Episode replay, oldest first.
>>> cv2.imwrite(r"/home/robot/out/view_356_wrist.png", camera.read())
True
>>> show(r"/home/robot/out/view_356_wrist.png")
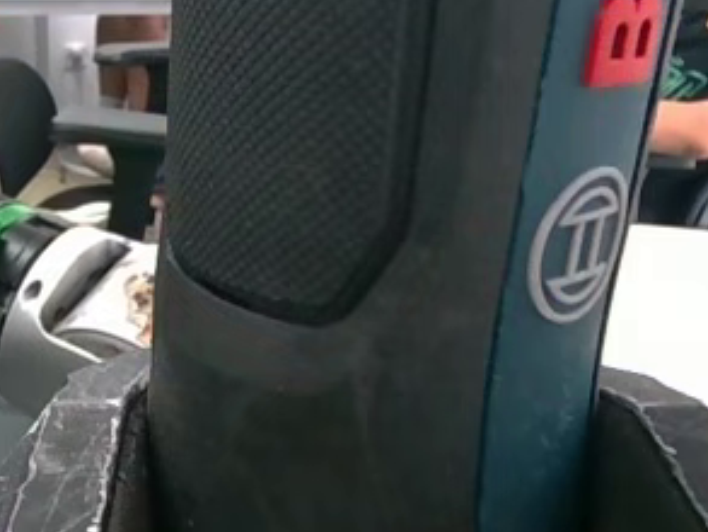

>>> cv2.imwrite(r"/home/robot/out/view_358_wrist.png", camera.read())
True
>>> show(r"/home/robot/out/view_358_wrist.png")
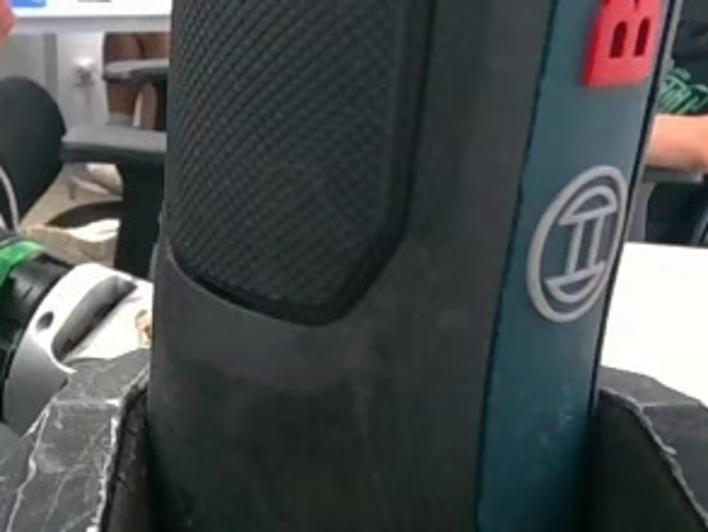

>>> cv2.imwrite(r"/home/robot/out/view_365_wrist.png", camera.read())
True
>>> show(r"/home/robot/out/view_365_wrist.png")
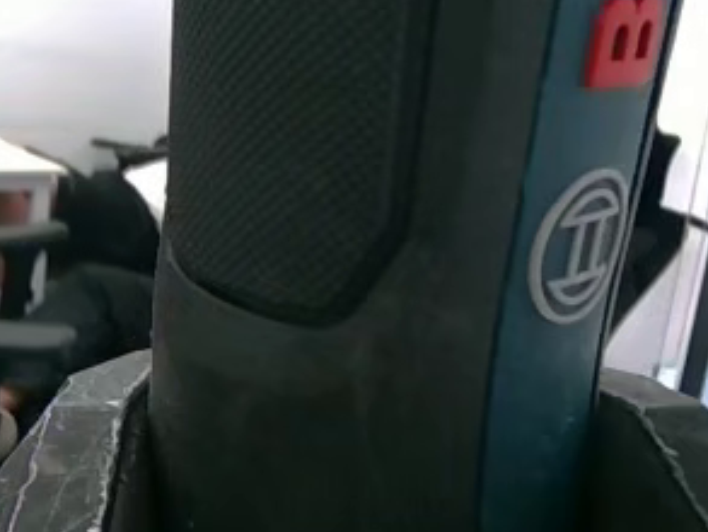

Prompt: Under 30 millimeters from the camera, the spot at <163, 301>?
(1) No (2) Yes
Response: (1)

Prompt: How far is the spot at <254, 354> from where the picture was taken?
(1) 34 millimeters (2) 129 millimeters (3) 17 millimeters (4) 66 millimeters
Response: (4)

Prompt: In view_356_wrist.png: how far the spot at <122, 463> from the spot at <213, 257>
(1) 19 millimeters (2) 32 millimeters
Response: (1)

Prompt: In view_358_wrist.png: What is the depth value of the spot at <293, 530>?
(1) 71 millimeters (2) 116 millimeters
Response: (1)

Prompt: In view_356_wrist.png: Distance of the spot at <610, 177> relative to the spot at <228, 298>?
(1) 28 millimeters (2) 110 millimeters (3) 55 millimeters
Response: (1)

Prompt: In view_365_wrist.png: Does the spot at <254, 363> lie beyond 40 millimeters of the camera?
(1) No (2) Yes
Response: (2)

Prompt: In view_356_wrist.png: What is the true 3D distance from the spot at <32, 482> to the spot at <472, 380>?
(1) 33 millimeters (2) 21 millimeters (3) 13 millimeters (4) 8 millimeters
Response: (1)

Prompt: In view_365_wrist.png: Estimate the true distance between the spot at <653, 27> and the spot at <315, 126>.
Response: 23 millimeters

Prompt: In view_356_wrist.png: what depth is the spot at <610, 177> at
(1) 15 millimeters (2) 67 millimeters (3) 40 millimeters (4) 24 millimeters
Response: (2)

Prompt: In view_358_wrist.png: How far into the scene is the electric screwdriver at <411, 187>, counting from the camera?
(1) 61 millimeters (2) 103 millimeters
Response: (1)

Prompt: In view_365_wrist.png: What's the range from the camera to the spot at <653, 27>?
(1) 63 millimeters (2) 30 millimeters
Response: (1)

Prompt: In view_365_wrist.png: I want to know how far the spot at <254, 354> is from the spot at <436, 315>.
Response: 13 millimeters

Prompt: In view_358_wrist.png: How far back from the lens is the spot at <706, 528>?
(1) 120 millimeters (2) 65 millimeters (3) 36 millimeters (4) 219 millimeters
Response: (2)

